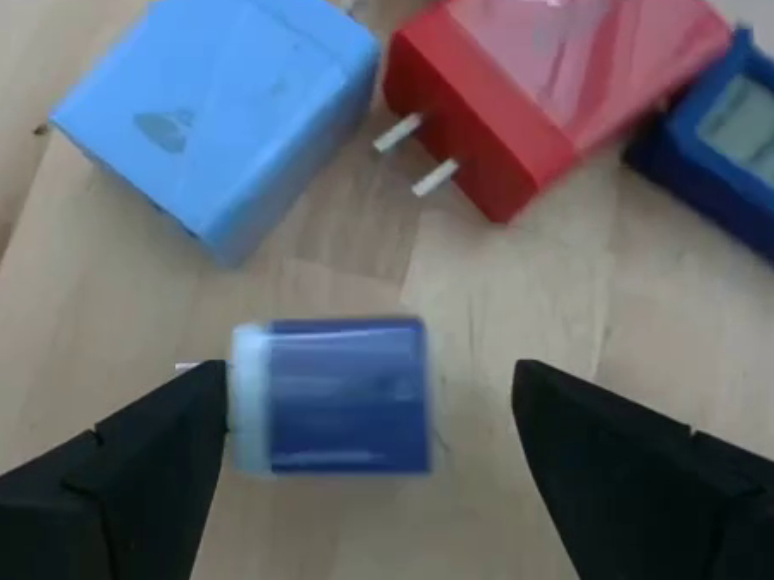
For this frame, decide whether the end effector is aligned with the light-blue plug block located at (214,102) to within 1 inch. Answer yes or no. no
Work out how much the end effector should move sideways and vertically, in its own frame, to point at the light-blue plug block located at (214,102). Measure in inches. left by 1.2, then up by 2.0
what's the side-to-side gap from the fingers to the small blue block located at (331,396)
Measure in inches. left by 0.3
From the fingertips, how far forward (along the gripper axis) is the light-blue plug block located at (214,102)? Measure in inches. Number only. 0.6
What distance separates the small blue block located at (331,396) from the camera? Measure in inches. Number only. 3.7
